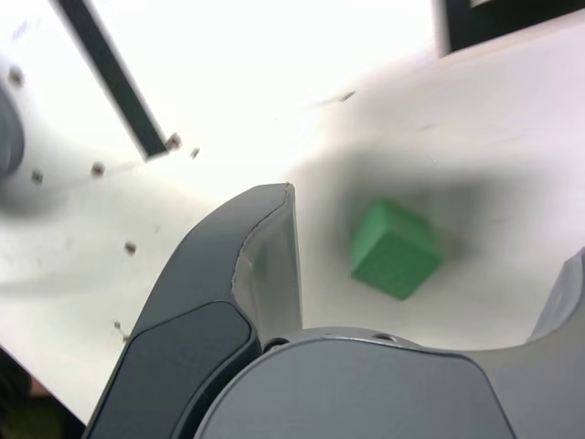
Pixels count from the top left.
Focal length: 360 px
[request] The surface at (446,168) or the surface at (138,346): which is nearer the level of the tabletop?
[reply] the surface at (446,168)
